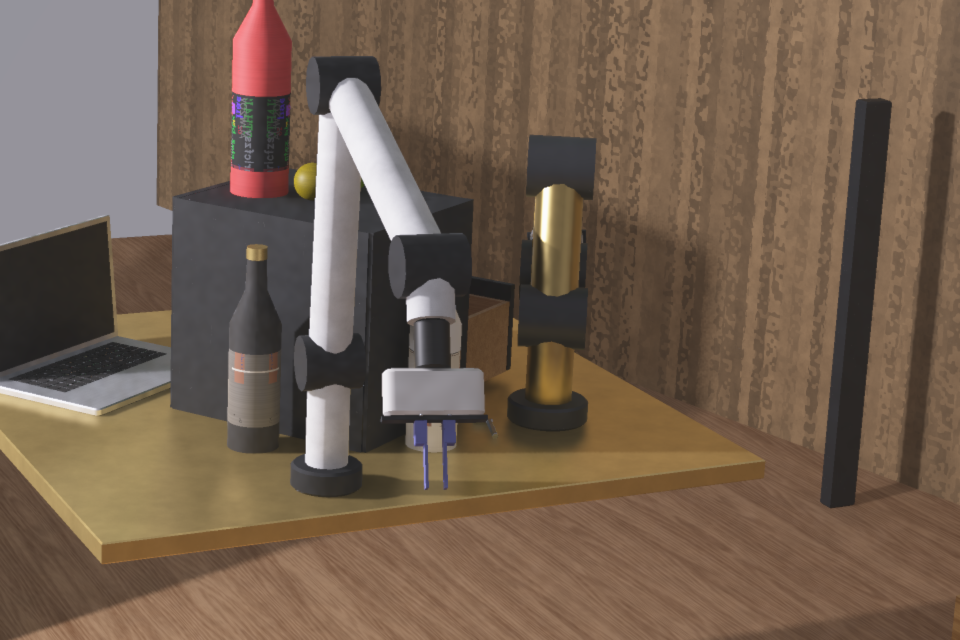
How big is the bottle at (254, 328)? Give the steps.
Actual span ≈ 30.7 cm
Edges: (252, 453), (257, 244)
Span in pixels = √((257 − 252)² + (453 − 244)²) = 209 px
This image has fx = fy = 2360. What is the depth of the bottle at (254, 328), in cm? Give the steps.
Distance = focal length × actual span ÷ span in pixels = 2360 × 30.7 ÷ 209 = 346.7 cm
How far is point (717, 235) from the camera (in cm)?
649.1
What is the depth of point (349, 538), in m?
5.531
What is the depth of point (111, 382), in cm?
369.7
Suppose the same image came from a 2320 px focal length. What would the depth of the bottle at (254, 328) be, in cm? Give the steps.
Distance = focal length × actual span ÷ span in pixels = 2320 × 30.7 ÷ 209 = 340.8 cm
